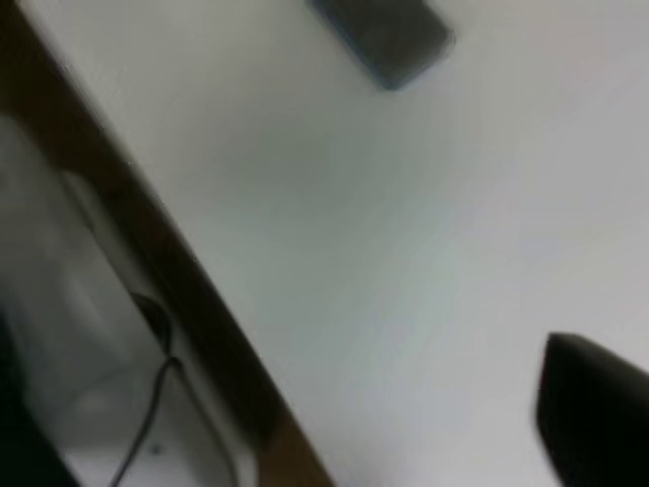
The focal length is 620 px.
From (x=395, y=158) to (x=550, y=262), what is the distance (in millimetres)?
110

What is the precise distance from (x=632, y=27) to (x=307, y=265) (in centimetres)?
25.2

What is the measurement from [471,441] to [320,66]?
0.24 m

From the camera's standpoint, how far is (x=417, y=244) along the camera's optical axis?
37.0 centimetres

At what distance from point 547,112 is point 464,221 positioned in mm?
86

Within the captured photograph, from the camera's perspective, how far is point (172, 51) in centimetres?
39.1

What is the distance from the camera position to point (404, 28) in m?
0.39

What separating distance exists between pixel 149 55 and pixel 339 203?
0.497ft

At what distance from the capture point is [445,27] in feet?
1.29

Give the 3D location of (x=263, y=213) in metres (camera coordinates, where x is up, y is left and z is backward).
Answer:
(0.026, 0.041, -0.374)

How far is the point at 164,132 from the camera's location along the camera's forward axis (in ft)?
1.26

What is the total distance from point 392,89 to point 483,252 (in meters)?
0.11

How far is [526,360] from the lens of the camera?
359 mm

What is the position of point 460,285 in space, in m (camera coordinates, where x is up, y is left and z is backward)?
(-0.017, -0.076, -0.366)

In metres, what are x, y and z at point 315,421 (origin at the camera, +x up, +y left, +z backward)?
(-0.094, 0.009, -0.355)

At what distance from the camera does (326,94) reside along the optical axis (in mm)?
386

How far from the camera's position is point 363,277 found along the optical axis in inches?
14.46

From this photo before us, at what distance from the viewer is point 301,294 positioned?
14.41 inches
